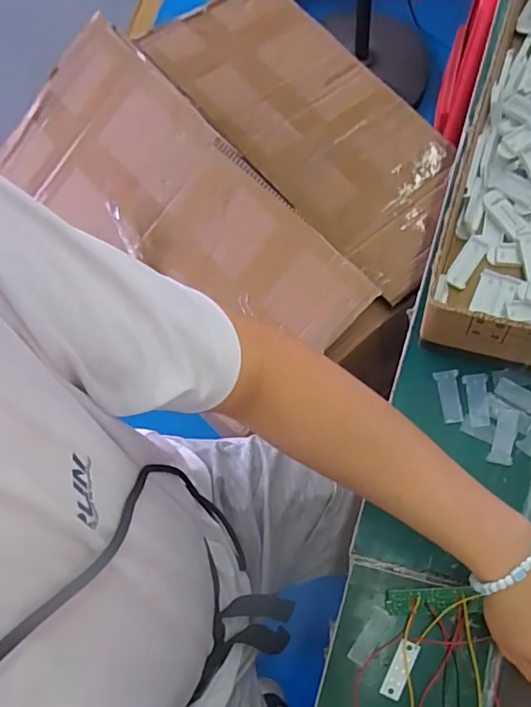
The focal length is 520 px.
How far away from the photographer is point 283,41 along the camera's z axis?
0.977 meters

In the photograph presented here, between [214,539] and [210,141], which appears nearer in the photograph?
[214,539]

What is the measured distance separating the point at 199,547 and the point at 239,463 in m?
0.166

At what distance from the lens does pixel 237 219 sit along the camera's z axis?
77.2 cm

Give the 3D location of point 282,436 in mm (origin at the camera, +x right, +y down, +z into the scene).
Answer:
(15, 65, 374)

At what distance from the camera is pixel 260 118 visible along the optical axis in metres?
0.916

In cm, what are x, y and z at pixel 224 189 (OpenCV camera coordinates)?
(-4.4, -19.7, 79.5)

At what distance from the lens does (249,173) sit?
2.573ft

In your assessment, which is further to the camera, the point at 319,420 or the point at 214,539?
the point at 214,539

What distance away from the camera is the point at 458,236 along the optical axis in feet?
1.694

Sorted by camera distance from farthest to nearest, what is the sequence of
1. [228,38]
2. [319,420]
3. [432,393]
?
[228,38]
[432,393]
[319,420]

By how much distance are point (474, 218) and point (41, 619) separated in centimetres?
48.3

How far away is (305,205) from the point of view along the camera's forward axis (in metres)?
0.852

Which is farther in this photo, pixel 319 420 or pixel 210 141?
pixel 210 141

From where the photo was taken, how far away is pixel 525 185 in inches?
19.85

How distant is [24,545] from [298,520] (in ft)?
1.290

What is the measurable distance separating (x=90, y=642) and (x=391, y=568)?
25.6 cm

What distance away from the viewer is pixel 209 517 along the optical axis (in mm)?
500

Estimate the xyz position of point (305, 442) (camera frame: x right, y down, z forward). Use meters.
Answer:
(0.031, 0.069, 0.368)

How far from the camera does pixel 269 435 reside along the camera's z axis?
0.381 meters

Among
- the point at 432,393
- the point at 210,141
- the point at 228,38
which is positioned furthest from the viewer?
the point at 228,38

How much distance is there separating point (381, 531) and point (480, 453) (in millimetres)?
112

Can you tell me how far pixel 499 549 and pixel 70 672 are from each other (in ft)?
0.858
